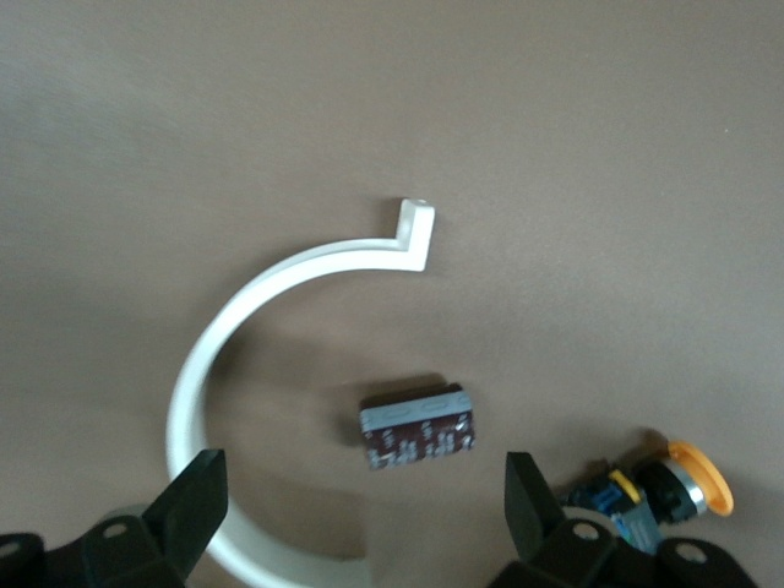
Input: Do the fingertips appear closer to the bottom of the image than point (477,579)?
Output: No.
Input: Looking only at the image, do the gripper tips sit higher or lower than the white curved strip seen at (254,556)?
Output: In the image, the gripper tips appear higher than the white curved strip seen at (254,556).
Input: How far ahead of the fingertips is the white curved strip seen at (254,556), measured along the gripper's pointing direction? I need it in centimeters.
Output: The white curved strip seen at (254,556) is 3.0cm ahead.
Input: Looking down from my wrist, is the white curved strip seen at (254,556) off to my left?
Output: yes
